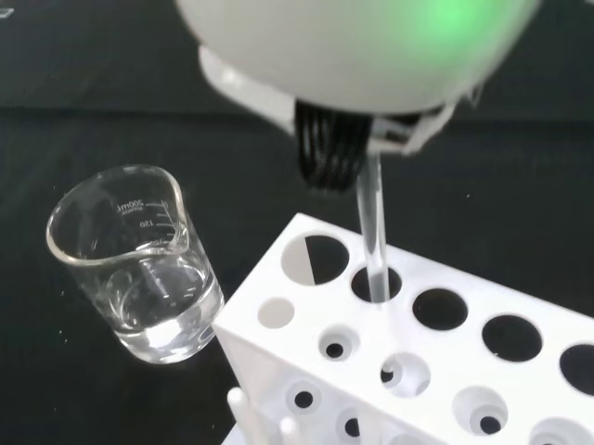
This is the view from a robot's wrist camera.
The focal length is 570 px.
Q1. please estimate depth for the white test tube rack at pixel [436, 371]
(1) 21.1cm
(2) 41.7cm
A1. 1

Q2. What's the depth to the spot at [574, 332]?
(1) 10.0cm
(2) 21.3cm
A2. 2

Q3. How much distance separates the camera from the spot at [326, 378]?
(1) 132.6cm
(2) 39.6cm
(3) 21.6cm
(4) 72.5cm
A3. 3

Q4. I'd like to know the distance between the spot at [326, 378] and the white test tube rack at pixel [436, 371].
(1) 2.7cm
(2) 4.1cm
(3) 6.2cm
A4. 2

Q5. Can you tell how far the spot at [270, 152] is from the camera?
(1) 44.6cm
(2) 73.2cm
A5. 1

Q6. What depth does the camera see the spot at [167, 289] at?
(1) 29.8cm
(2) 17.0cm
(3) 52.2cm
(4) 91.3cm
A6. 1

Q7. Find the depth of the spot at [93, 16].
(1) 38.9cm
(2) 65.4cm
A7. 2

